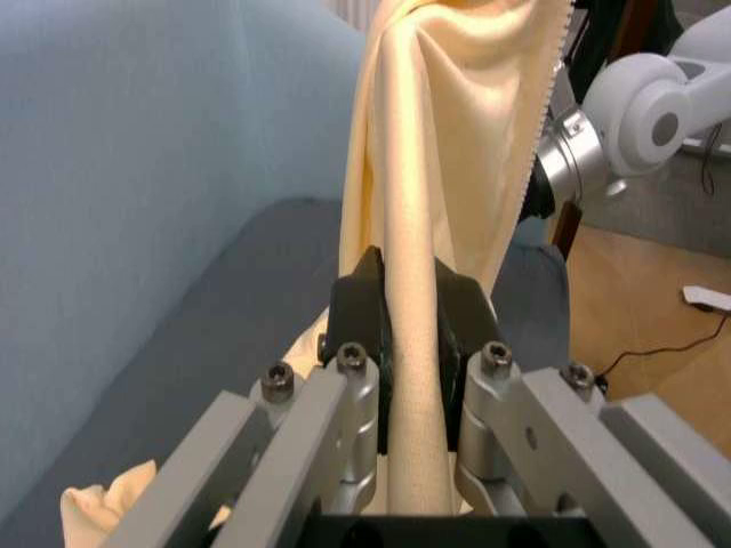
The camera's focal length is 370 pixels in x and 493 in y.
Input: What distance is there between the yellow garment at <428, 297> and the spot at pixel <53, 524>? Use a full sentence.
Output: Going straight from the yellow garment at <428, 297> to the spot at pixel <53, 524> covers 535 millimetres.
Input: Give the depth of the spot at pixel <584, 171> relative to the camera. Use a full sentence.
Output: The photo places the spot at pixel <584, 171> at a depth of 392 millimetres.
Input: Tell me the distance between the camera and the spot at pixel <176, 241>. Use a full sentence.
Output: The spot at pixel <176, 241> sits 631 millimetres from the camera.
Input: Camera distance of the yellow garment at <428, 297>? Use a full sentence.
Output: The yellow garment at <428, 297> lies at roughly 112 millimetres from the camera.
